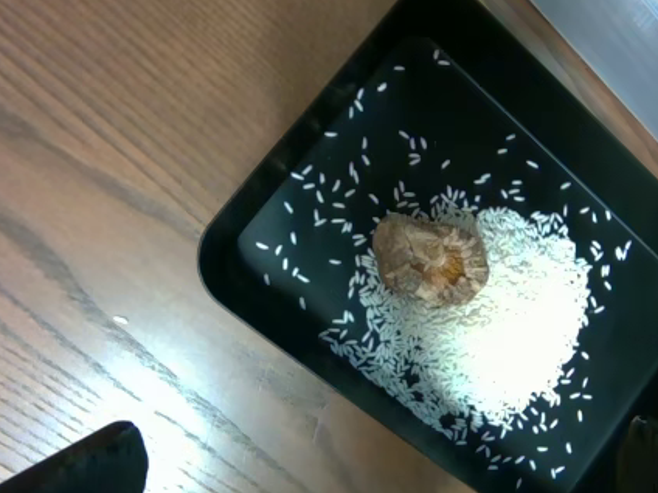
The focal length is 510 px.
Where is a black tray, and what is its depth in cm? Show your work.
Pixel: (461, 103)
Endpoints: (382, 422), (614, 141)
Size in pixels = √((614 − 382)² + (422 − 141)²) = 364 px
Real size ≈ 19.7 cm
Distance = focal length × real size ÷ size in pixels = 510 × 19.7 ÷ 364 = 27.6 cm
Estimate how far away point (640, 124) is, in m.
0.310
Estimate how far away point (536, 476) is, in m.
0.302
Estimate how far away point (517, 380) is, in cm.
29.5
